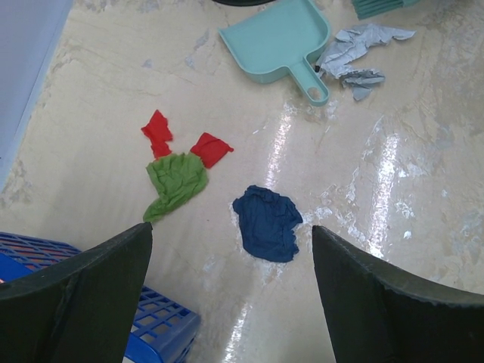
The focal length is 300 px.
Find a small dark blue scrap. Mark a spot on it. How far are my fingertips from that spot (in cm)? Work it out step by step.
Where the fingertips would meet: pixel (230, 232), depth ≈ 14.8 cm
Small dark blue scrap: pixel (269, 215), depth ≈ 38.0 cm
Ahead = object depth - fingertip depth = 38.0 - 14.8 = 23.2 cm
Right of the fingertips ≈ 3.7 cm
Down from the fingertips ≈ 1.7 cm
Total distance = √(ahead² + right² + down²) = √(23.2² + 3.7² + 1.7²) = 23.6 cm
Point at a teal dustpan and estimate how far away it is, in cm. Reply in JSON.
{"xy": [274, 44], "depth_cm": 44.1}
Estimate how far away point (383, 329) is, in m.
0.071
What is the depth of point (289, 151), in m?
0.407
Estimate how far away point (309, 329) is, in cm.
35.7
